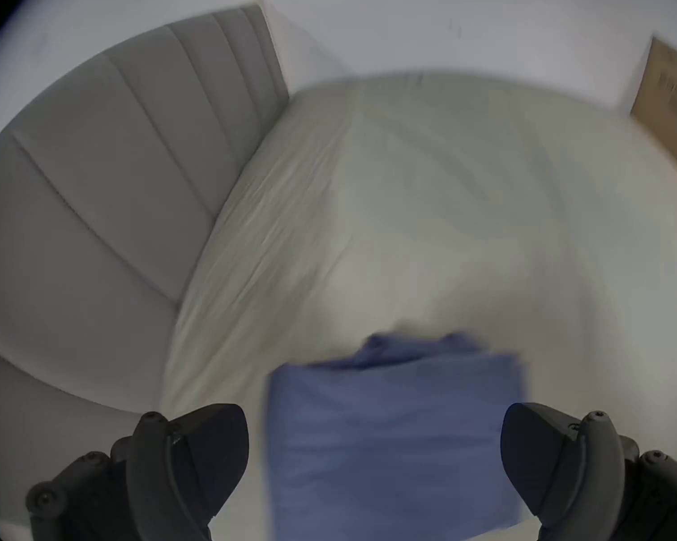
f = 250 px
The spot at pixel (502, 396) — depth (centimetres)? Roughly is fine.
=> 19
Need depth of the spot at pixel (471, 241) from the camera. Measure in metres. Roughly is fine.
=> 0.31
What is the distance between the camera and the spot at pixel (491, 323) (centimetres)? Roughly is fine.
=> 24
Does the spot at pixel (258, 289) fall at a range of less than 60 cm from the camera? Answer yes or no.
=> Yes.
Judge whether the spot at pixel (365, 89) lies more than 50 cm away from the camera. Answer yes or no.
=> Yes.
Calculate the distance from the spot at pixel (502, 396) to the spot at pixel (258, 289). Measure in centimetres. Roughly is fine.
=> 31
